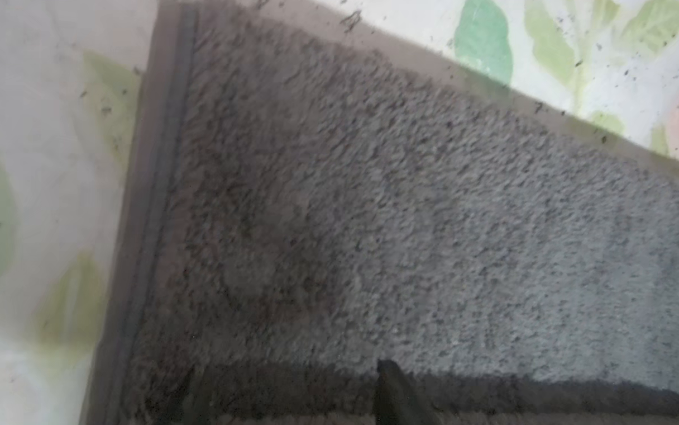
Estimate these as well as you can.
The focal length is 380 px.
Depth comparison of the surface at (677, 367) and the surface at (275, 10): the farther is the surface at (677, 367).
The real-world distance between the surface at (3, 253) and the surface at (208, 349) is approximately 0.06 m.
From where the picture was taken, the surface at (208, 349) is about 0.11 m away.
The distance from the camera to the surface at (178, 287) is 0.11 m.
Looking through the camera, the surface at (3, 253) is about 0.10 m away.
